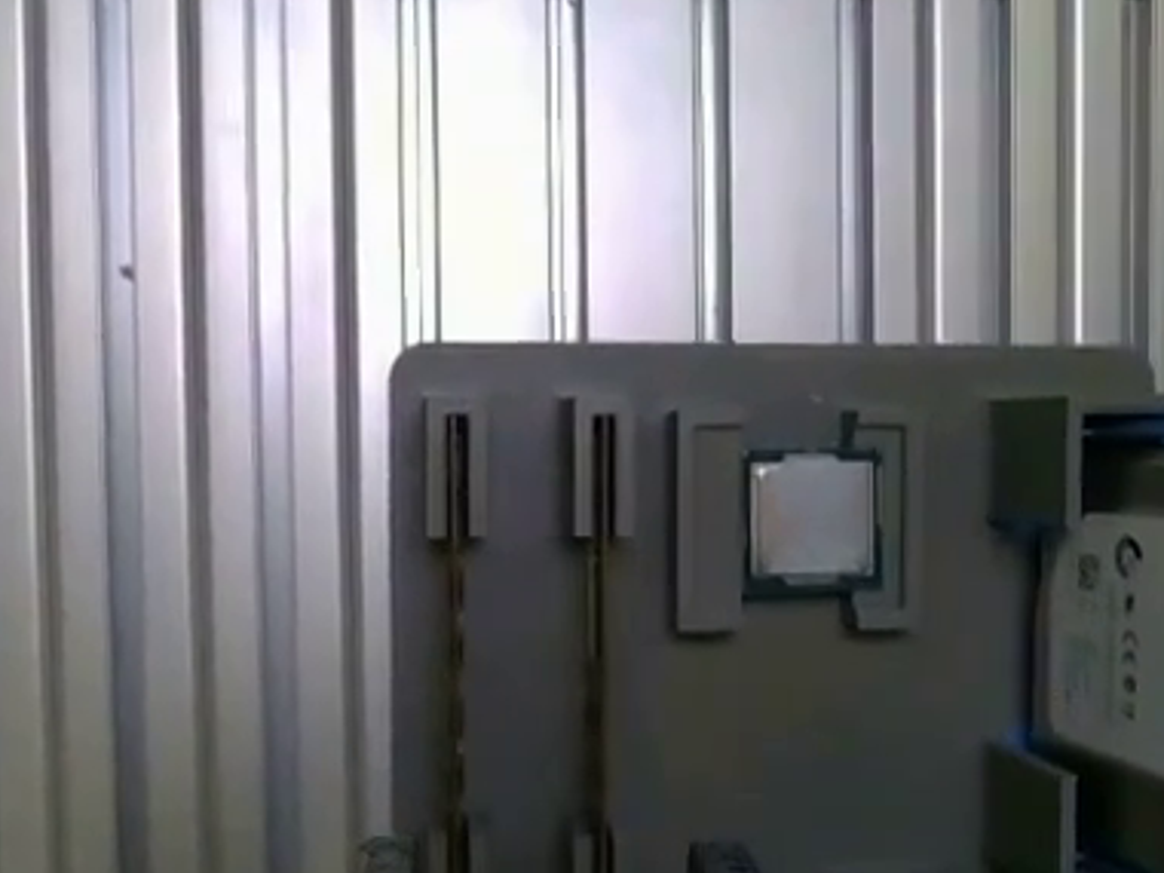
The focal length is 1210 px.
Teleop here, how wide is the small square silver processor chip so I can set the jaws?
1.3 inches
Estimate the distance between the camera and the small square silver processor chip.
12.1 inches
